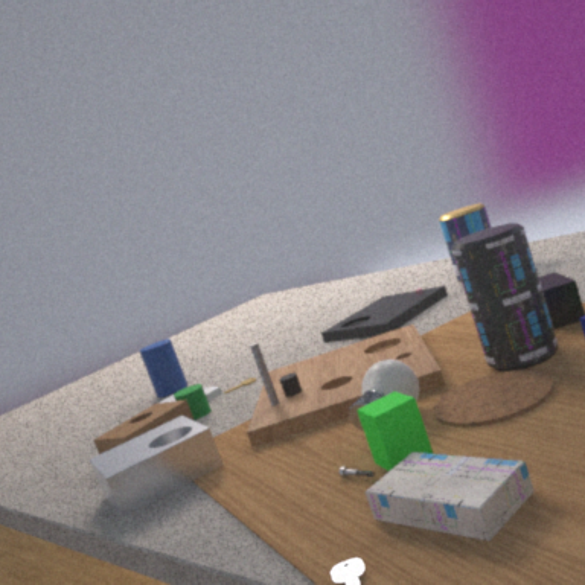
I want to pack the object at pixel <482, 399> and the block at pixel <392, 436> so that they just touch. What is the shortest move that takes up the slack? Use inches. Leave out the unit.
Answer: 1.3
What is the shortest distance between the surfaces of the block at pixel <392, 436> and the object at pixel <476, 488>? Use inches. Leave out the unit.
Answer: 0.9
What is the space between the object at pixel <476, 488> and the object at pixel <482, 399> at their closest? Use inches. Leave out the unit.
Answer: 3.0
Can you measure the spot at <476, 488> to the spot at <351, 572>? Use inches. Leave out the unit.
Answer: 3.3
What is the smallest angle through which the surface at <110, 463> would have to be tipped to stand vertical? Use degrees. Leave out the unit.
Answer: 90
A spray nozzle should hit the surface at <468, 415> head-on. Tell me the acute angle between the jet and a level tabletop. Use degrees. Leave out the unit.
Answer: 89
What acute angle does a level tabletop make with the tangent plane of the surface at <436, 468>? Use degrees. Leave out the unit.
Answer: 0
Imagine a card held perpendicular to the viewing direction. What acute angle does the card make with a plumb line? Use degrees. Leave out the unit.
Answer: 7
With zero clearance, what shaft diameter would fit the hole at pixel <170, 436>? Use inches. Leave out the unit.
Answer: 1.7
